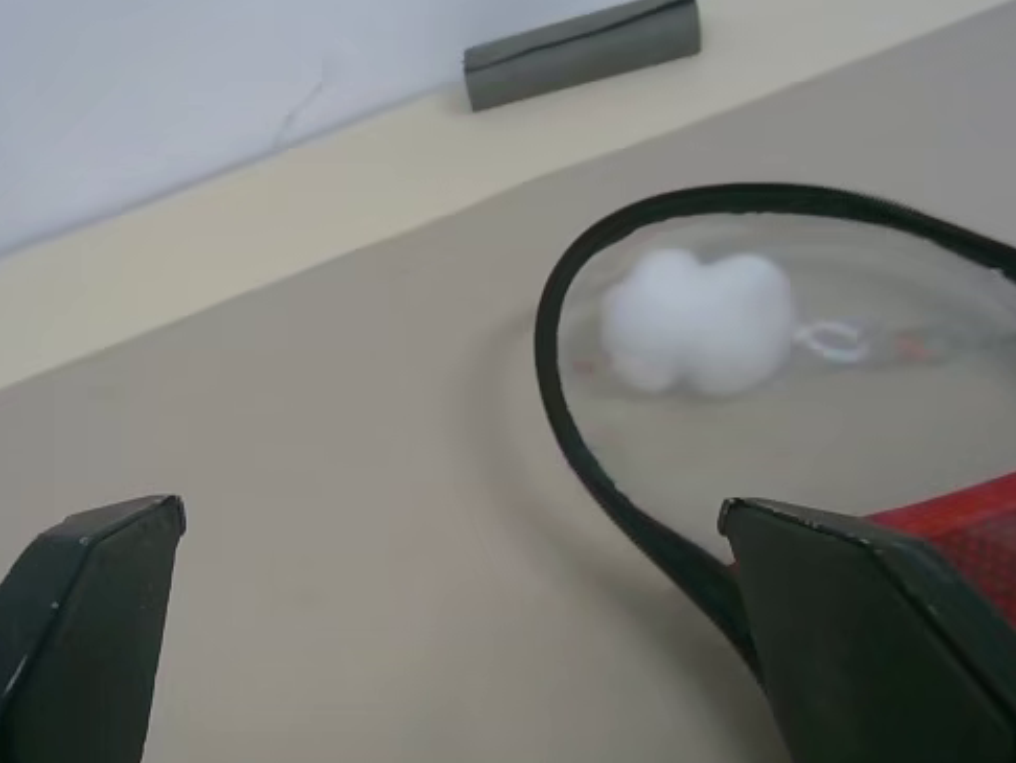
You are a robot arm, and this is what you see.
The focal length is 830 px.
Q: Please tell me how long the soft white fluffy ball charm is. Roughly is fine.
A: 0.06 meters
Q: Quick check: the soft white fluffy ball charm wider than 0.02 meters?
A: yep
